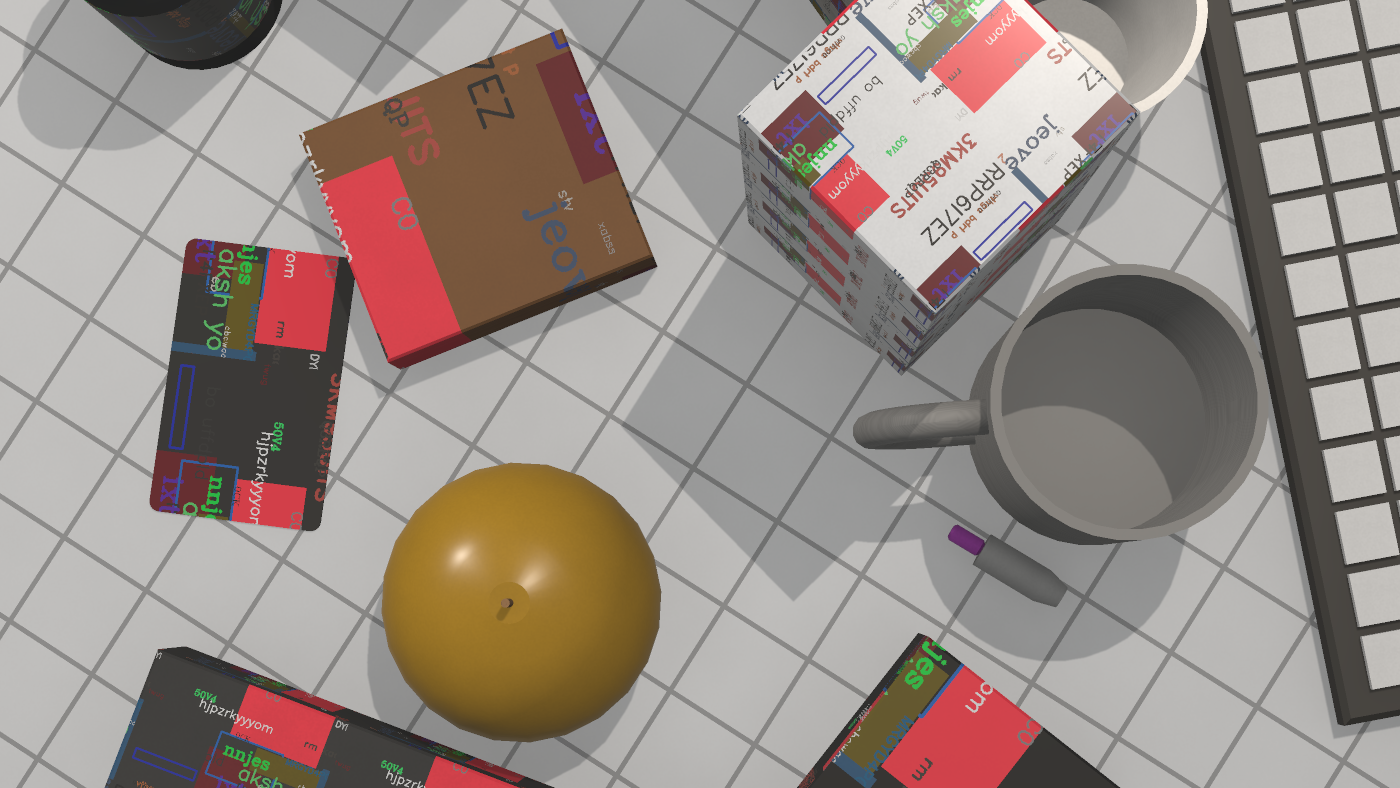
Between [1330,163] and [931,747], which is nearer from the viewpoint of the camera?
[931,747]

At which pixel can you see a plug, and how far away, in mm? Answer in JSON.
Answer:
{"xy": [1011, 567], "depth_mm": 824}

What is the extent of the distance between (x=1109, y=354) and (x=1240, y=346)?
0.302ft

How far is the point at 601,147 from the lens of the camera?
2.687ft

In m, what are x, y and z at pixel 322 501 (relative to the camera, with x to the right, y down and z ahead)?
(-0.117, 0.033, 0.843)

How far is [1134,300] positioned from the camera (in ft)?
2.62

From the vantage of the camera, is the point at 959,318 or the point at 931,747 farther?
the point at 959,318

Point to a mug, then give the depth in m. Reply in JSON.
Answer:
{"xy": [1105, 409], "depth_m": 0.834}

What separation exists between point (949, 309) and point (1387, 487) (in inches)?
7.66

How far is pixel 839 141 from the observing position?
0.65 meters

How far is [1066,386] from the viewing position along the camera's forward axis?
2.738ft

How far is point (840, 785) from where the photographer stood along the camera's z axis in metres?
0.77

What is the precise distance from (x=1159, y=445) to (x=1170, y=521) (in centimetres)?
8.5

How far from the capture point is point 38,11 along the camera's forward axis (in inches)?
33.74

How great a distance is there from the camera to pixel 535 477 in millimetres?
785

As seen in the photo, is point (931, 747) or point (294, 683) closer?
point (931, 747)

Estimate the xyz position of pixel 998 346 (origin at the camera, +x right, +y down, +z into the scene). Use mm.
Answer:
(84, -13, 766)

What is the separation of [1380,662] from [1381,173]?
14.8 cm

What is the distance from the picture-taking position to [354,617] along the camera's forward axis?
2.758 ft
